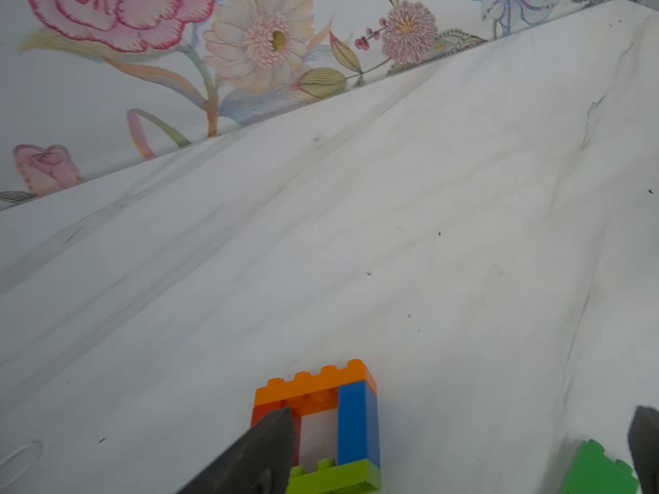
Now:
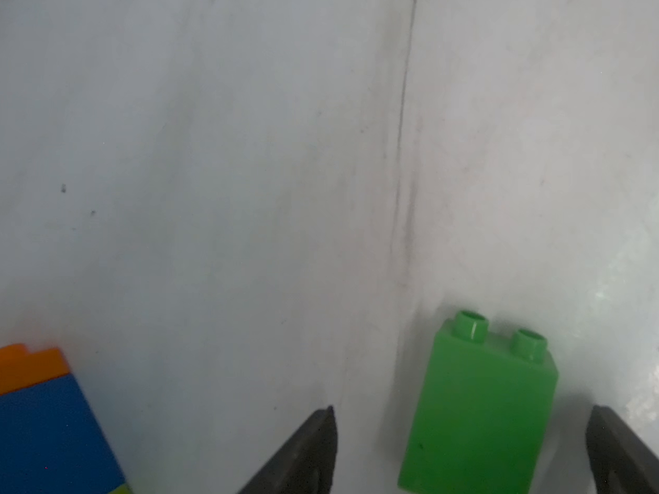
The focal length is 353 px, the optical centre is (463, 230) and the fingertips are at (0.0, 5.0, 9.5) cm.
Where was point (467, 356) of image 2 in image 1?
[592, 461]
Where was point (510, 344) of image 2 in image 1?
[615, 463]
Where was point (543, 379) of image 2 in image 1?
[631, 483]
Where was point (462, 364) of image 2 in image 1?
[589, 465]
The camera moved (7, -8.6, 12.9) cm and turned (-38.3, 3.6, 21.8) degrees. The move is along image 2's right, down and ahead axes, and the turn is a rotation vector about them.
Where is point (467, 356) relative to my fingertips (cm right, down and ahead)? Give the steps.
In image 1: (592, 461)
Lens distortion: small, but non-square pixels can throw off triangulation
Estimated depth ≈ 8.7 cm
Right of the camera ≈ 0.1 cm
Down from the camera ≈ 2.9 cm
Offset = (right, down, depth) - fingertips = (0.1, 2.9, 8.7) - (0.0, 5.0, 9.5) = (0.1, -2.1, -0.8) cm
Between the fingers? no
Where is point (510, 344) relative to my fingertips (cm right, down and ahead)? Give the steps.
In image 1: (615, 463)
Lens distortion: small, but non-square pixels can throw off triangulation
Estimated depth ≈ 9.2 cm
Right of the camera ≈ 1.2 cm
Down from the camera ≈ 2.8 cm
Offset = (right, down, depth) - fingertips = (1.2, 2.8, 9.2) - (0.0, 5.0, 9.5) = (1.2, -2.2, -0.3) cm
Between the fingers? no
